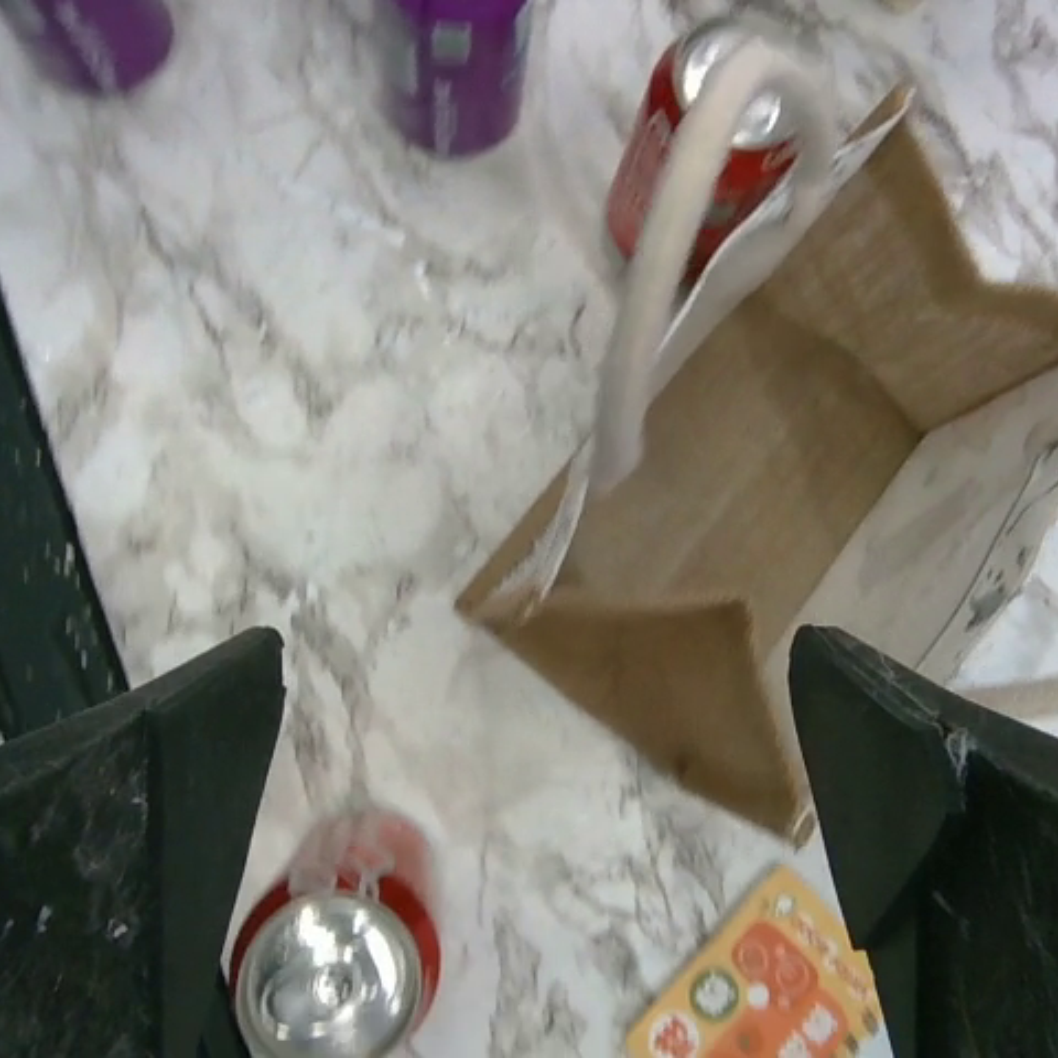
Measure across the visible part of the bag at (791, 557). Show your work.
Real size ~ 24.2 cm
Edges: (668, 775), (966, 250)
Size in pixels = sqrt((966 - 668)**2 + (775 - 250)**2) = 604 px
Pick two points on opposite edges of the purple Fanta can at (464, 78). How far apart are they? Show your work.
Real size ~ 6.1 cm
Edges: (382, 78), (523, 78)
Size in pixels = 523 - 382 = 141 px
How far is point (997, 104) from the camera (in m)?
0.466
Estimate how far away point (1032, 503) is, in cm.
28.2
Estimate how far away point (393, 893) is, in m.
0.272
